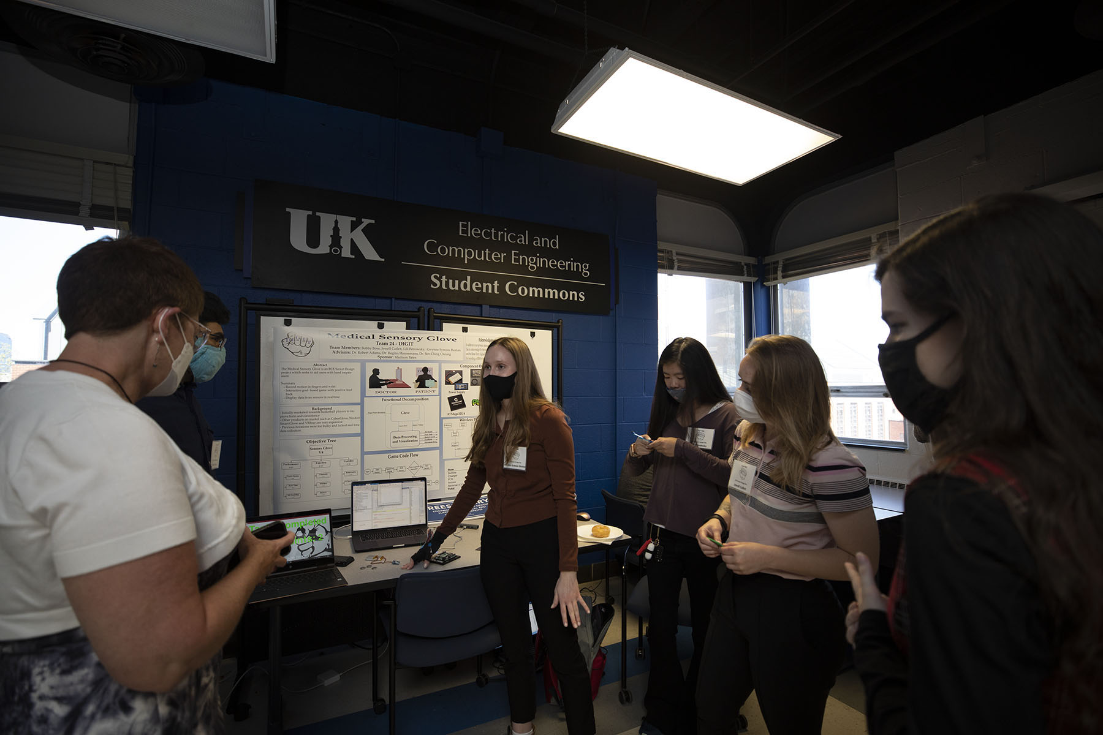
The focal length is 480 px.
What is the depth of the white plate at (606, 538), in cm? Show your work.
Endpoints: (577, 528), (625, 535)
Actual size ≈ 25.7 cm
Apparent size = √((625 − 577)² + (535 − 528)²) = 49 px
Depth = focal length × actual size / apparent size = 480 × 25.7 / 49 = 251.8 cm
